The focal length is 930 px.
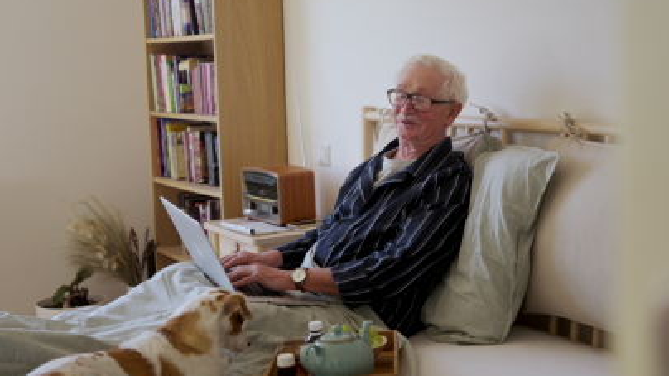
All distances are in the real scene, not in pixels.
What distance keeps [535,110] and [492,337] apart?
682 millimetres

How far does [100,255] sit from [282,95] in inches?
40.0

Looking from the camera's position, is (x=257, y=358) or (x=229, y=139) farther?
(x=229, y=139)

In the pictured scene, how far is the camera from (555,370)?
195 centimetres

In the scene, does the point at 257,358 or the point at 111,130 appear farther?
the point at 111,130

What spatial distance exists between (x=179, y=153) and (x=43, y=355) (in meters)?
2.11

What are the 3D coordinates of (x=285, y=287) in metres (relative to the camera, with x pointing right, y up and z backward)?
(-0.12, -0.25, -2.32)

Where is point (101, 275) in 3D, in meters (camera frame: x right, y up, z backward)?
(-1.05, -0.40, -4.21)

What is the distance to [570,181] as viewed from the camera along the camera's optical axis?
2131 mm

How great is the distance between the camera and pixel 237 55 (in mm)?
3608

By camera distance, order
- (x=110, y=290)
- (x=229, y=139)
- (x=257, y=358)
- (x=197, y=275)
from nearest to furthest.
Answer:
(x=257, y=358), (x=197, y=275), (x=229, y=139), (x=110, y=290)

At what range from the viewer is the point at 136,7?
425 centimetres

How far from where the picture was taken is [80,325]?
2210 mm

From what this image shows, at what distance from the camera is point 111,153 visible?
424cm

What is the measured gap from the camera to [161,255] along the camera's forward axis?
4236 mm

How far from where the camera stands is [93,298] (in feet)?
12.5

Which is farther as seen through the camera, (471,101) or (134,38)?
(134,38)

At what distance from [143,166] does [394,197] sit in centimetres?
216

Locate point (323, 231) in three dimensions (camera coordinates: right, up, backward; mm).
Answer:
(-30, -123, -2654)

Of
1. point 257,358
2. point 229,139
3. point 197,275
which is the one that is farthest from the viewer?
point 229,139

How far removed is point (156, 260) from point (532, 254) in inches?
94.1

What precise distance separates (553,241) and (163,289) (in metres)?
1.00

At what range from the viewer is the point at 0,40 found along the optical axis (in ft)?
13.0
